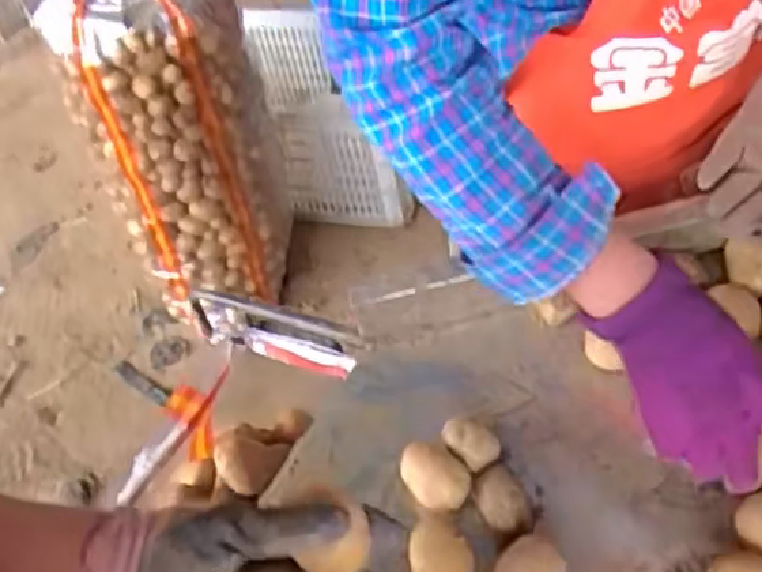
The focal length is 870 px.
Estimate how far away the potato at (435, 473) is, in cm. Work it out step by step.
Endpoints: (400, 476), (471, 476)
Physical span: about 4.9 cm
Span in pixels = 471 - 400 = 71 px
Distance from the camera = focal length * physical span / span in pixels = 870 * 4.9 / 71 = 60.0 cm
